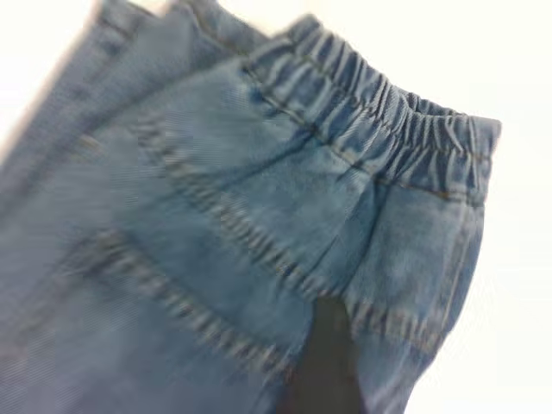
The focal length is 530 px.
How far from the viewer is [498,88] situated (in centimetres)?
33.0

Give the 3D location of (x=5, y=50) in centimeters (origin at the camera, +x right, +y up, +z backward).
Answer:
(-13.1, 7.8, -25.4)

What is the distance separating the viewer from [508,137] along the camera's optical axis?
0.320 meters

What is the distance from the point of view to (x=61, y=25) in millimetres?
265

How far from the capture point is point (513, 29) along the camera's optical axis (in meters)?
0.347

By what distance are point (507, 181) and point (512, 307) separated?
7.3 cm

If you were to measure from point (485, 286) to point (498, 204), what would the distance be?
1.96 inches

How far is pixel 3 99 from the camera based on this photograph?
0.248 metres

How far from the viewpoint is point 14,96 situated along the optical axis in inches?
9.83

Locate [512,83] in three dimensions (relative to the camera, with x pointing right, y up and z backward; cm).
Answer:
(14.4, 8.1, -33.4)

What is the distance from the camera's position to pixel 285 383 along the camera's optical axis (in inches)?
9.40

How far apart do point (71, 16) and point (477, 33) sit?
24.0cm

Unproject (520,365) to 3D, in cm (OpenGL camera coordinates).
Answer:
(12.5, -8.0, -28.1)

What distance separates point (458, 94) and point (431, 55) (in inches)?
1.14

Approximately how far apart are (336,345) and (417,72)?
25.2cm

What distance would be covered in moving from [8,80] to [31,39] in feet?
0.080

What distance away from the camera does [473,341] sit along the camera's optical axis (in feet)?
0.910

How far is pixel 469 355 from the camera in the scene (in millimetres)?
275
